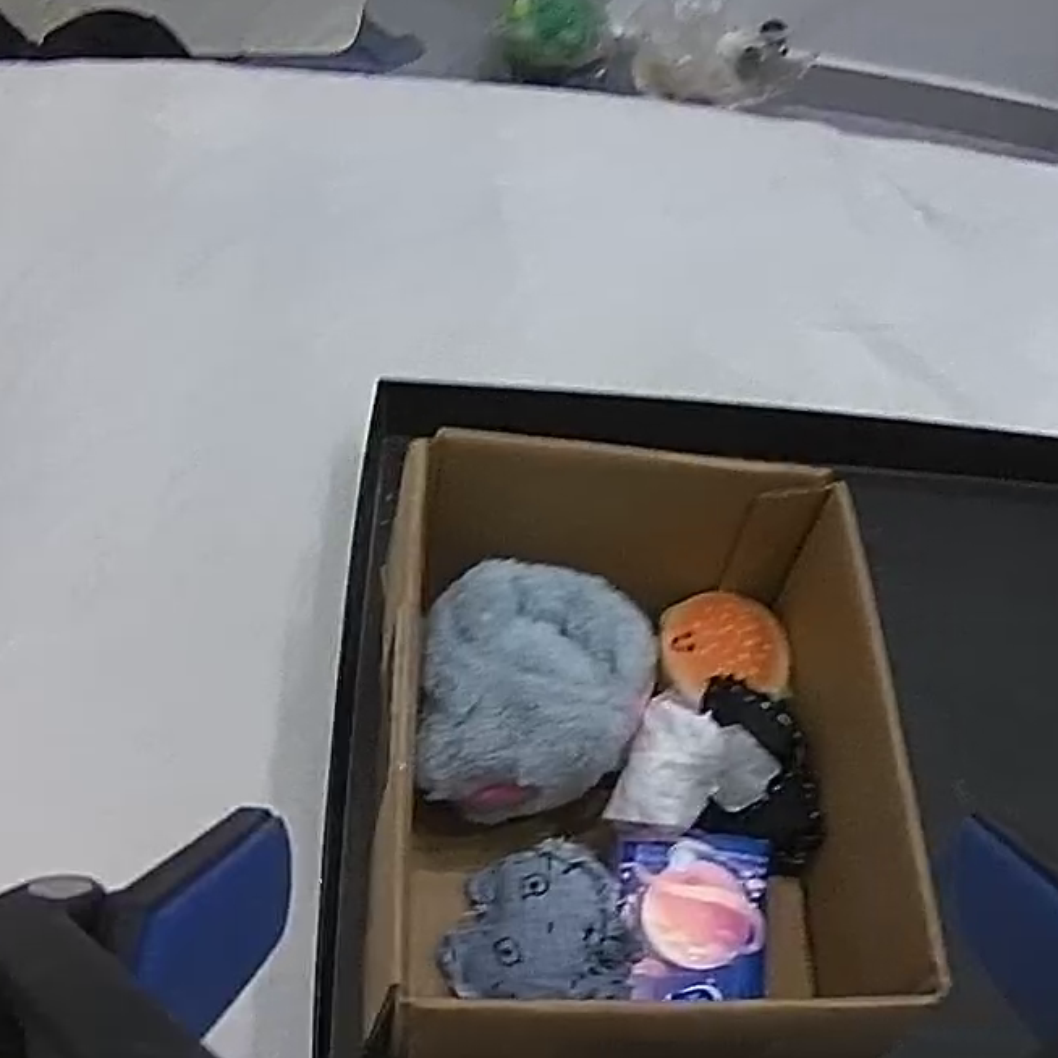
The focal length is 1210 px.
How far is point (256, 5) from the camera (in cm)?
163.3
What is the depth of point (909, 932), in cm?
33.4
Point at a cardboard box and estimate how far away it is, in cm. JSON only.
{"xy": [670, 529], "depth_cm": 44.1}
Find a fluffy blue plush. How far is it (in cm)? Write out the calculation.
Pixel: (536, 660)
Edges: (524, 815), (548, 565)
Apparent size = sqrt((548 - 524)**2 + (815 - 565)**2) = 251 px
True size ~ 8.5 cm
Depth = focal length * true size / apparent size = 1210 * 8.5 / 251 = 41.0 cm
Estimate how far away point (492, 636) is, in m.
0.385
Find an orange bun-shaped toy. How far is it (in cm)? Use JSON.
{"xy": [715, 631], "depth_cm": 44.7}
